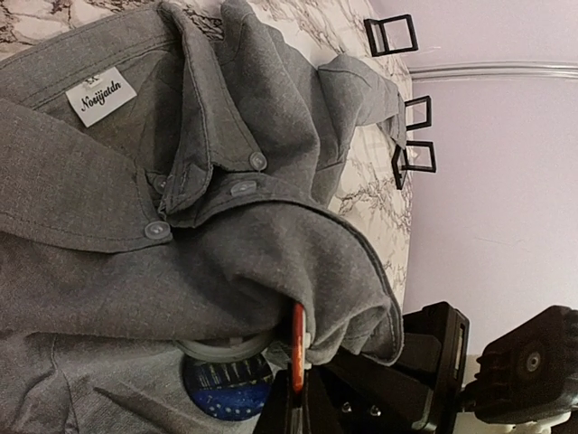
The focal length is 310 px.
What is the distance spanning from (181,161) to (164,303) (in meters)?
0.080

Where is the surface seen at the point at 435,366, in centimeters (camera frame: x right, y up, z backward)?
(6.7, -6.9, -12.4)

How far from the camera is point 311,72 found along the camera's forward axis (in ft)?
0.954

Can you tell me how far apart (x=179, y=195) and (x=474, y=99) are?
0.816 m

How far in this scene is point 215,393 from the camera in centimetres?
12.6

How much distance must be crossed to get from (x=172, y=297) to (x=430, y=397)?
4.67 inches

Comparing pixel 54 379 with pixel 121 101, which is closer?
pixel 54 379

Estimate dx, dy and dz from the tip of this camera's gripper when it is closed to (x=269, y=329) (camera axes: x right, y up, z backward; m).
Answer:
(-0.009, 0.017, -0.005)

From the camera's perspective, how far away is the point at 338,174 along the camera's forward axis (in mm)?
317

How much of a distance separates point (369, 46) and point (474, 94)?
0.416 m

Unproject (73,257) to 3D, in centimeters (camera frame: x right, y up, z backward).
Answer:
(-9.4, -1.4, -10.5)

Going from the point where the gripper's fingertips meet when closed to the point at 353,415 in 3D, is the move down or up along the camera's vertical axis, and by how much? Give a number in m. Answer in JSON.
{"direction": "down", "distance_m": 0.046}

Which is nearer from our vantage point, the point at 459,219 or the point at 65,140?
the point at 65,140

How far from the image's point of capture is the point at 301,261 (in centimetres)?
9.7

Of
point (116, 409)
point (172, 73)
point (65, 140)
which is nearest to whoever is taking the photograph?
point (65, 140)

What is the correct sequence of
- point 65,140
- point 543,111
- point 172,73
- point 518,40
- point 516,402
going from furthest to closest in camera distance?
point 543,111 > point 518,40 > point 172,73 > point 65,140 > point 516,402

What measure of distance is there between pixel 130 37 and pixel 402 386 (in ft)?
0.736

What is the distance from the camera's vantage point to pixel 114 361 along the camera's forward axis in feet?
0.419

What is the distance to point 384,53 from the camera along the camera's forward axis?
48.3 centimetres

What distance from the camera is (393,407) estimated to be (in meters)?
0.108

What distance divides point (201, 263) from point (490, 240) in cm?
73.3

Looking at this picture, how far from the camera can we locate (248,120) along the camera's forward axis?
186 mm

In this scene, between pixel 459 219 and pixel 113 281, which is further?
pixel 459 219

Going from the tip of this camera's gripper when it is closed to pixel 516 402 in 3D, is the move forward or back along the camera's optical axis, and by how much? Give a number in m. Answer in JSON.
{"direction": "back", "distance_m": 0.019}

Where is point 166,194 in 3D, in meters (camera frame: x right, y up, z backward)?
(-0.065, 0.014, -0.144)

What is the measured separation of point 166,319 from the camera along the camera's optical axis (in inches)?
3.91

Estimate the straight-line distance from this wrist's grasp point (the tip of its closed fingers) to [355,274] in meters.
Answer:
0.041
